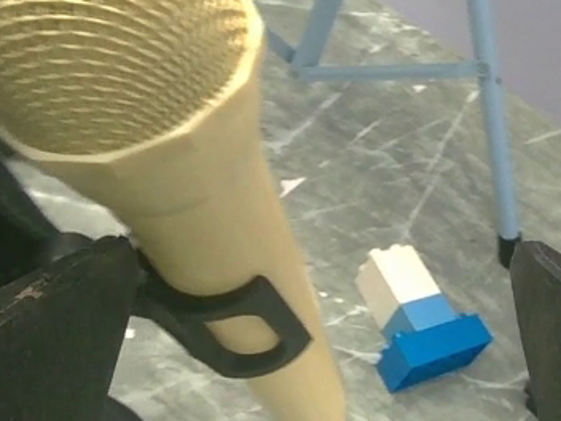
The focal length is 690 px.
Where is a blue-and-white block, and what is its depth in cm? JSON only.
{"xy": [439, 338], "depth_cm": 40.1}
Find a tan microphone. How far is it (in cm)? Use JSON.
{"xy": [101, 8], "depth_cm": 9.4}
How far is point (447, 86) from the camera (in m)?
0.652
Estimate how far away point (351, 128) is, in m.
0.559
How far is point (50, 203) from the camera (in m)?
0.410
